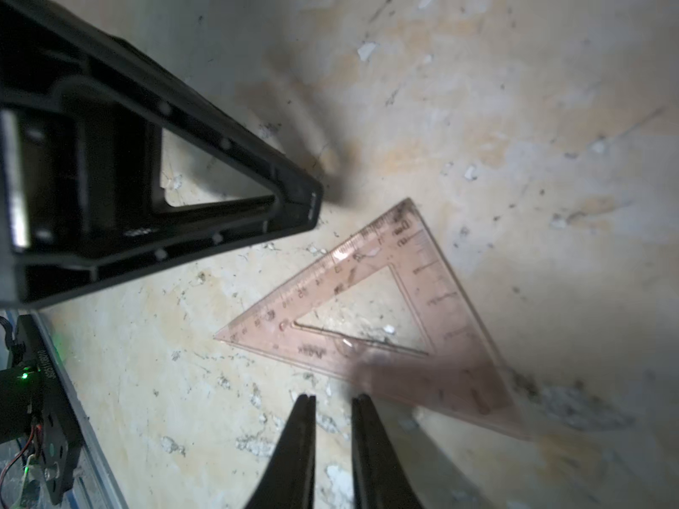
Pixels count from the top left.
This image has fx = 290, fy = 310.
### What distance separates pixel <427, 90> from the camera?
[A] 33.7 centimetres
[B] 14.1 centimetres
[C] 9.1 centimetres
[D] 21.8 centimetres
[C] 9.1 centimetres

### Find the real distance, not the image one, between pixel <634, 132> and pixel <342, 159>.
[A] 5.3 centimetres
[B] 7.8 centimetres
[B] 7.8 centimetres

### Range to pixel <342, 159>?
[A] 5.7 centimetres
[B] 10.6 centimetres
[B] 10.6 centimetres

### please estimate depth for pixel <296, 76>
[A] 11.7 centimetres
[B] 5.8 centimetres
[A] 11.7 centimetres

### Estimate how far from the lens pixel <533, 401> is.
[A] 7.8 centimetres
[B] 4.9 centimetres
[A] 7.8 centimetres

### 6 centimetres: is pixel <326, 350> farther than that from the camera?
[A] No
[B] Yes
[B] Yes

